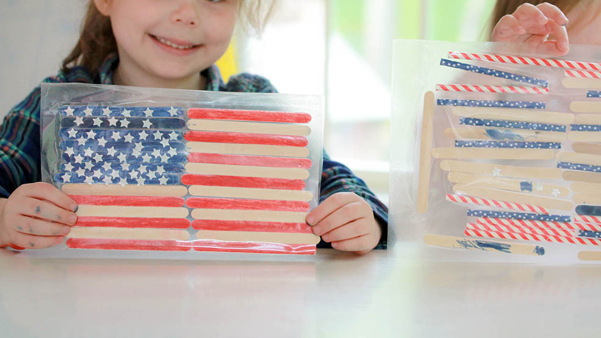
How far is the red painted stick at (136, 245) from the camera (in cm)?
198.1
